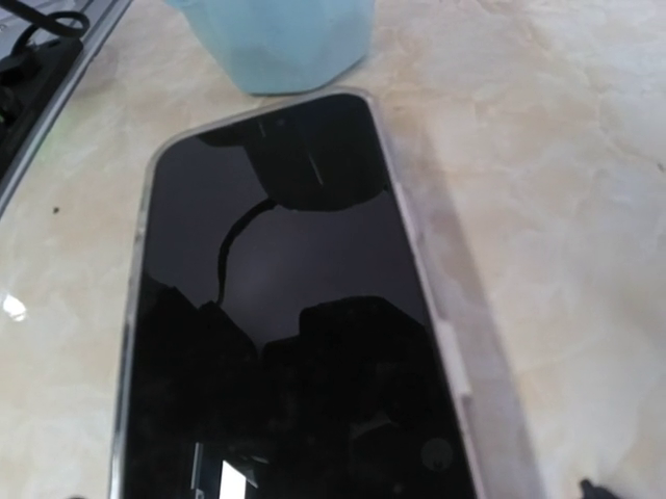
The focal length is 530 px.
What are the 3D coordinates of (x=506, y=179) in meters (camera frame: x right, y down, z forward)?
(0.055, -0.022, 0.158)

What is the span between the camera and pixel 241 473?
100 millimetres

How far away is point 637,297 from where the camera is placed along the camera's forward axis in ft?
0.403

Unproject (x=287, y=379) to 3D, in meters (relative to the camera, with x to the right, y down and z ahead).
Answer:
(-0.009, 0.028, 0.113)

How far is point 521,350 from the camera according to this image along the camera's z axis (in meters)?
0.122

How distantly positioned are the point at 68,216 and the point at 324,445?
14.9 cm

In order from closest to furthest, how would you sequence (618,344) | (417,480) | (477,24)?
(417,480), (618,344), (477,24)

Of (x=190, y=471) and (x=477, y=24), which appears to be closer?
(x=190, y=471)

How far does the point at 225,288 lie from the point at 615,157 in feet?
0.408

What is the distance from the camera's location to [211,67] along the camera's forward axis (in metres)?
0.247

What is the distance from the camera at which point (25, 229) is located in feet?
0.659

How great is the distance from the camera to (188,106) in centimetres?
22.8

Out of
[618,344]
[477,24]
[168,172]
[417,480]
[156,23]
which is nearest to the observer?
[417,480]

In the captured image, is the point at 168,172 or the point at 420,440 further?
the point at 168,172

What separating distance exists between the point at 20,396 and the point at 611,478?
162mm

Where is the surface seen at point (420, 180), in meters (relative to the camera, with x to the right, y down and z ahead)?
(0.029, -0.022, 0.166)

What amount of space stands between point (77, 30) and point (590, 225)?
275 mm

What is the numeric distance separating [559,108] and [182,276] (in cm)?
13.7

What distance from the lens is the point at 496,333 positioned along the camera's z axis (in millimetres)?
127

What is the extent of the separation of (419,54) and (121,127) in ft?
0.451

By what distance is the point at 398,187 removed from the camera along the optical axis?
0.454 ft

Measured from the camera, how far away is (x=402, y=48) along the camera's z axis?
0.718ft

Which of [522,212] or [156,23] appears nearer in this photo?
[522,212]
